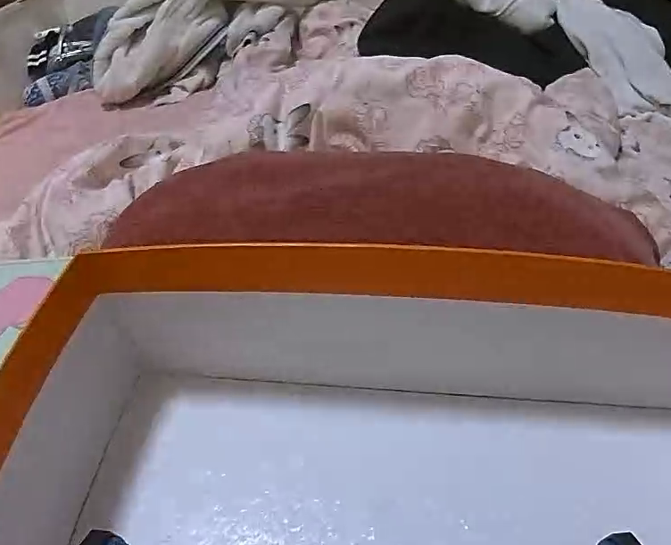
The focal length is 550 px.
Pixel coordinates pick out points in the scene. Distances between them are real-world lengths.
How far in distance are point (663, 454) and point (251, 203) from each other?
0.249 meters

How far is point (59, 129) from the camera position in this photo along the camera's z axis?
1.027 m

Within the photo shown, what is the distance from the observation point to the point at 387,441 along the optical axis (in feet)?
0.605

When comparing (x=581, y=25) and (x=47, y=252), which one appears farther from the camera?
(x=581, y=25)

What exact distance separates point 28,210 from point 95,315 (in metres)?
0.456

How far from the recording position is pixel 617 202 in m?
0.420

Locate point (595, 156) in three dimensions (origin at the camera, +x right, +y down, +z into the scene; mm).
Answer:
(233, -115, 457)

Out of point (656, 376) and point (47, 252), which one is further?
point (47, 252)

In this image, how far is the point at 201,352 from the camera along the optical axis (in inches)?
8.01

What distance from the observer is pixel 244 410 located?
20.0cm

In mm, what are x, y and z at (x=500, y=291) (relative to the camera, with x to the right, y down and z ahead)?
(50, 5, 162)

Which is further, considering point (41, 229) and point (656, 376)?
point (41, 229)

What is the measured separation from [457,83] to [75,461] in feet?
1.520

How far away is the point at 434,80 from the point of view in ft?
1.658

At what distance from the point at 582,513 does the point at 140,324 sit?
170 mm

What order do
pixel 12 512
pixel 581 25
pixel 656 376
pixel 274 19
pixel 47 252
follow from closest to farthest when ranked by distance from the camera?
pixel 12 512 < pixel 656 376 < pixel 47 252 < pixel 581 25 < pixel 274 19

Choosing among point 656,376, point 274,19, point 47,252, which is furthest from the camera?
point 274,19

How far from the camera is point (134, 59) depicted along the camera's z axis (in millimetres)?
1047

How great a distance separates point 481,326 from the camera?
0.558 feet

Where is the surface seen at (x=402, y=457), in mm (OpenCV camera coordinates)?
(23, 62, 179)

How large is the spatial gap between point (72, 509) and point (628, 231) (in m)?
0.353

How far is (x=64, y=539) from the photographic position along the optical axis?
156 mm

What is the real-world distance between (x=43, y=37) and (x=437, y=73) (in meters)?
1.251
